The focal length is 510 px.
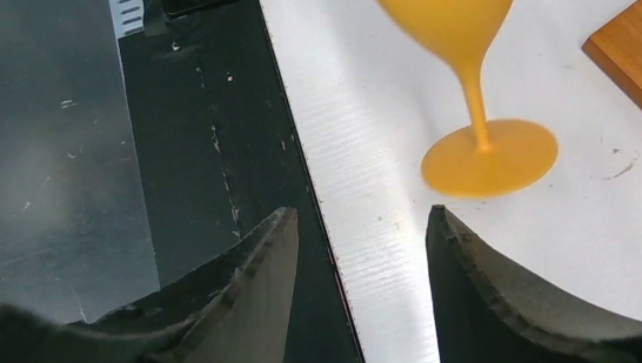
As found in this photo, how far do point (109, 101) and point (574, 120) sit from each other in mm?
383

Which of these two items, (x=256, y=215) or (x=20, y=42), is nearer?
(x=256, y=215)

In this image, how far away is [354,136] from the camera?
1.329 ft

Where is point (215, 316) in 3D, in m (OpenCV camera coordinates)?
(-0.015, 0.019, 0.076)

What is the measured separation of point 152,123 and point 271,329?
35.4 cm

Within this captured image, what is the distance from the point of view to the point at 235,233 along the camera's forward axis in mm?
398

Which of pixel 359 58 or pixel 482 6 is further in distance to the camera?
pixel 359 58

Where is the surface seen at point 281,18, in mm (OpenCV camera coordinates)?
(-34, -143, 440)

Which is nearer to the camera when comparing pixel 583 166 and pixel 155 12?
pixel 583 166

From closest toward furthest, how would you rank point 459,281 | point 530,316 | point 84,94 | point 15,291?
point 530,316
point 459,281
point 15,291
point 84,94

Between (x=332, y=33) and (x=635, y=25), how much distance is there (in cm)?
24.7

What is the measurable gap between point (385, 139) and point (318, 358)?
171mm

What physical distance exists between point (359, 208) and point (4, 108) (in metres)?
0.317

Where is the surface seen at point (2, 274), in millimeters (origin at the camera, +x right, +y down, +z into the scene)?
(-244, 71, 416)

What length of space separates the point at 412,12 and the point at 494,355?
171mm

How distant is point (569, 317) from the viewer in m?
0.070

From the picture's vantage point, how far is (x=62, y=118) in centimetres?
44.4

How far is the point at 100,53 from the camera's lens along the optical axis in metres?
0.455

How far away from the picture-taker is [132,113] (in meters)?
0.435

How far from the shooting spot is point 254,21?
0.446 m

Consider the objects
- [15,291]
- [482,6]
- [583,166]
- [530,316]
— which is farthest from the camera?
[15,291]

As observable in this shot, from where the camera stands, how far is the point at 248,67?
17.15 inches

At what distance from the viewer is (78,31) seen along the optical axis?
46.4 centimetres
